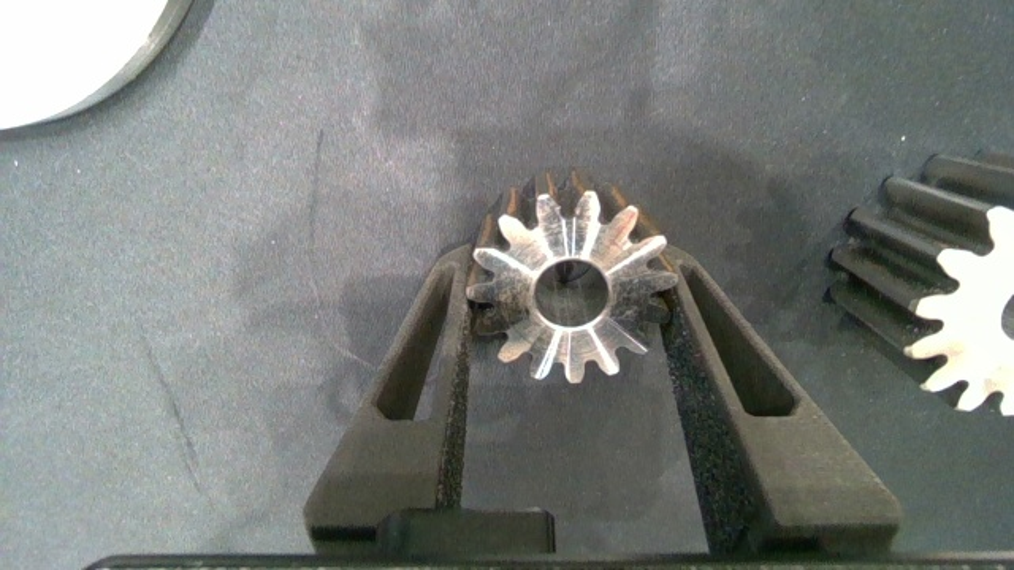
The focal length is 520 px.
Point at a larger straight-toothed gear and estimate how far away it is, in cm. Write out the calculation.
Pixel: (564, 238)
Edges: (484, 247), (640, 317)
Apparent size = √((640 − 484)² + (317 − 247)²) = 171 px
True size ≈ 3.5 cm
Depth = focal length × true size / apparent size = 520 × 3.5 / 171 = 10.6 cm
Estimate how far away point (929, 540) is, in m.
0.157
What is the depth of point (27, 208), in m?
0.124
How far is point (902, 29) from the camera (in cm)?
10.5
